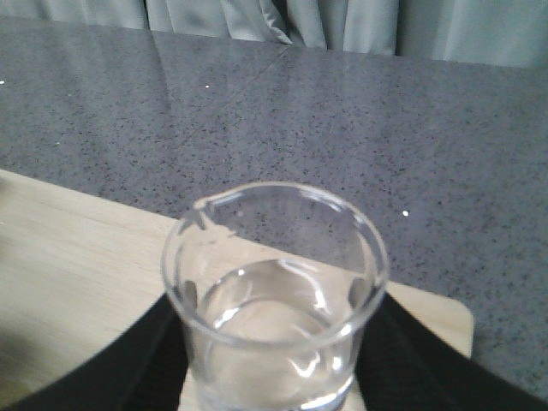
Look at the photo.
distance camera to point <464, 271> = 215 millimetres
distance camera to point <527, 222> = 243 millimetres
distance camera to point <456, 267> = 218 millimetres
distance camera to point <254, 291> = 130 millimetres
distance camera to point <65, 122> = 365 millimetres
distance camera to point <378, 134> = 328 millimetres
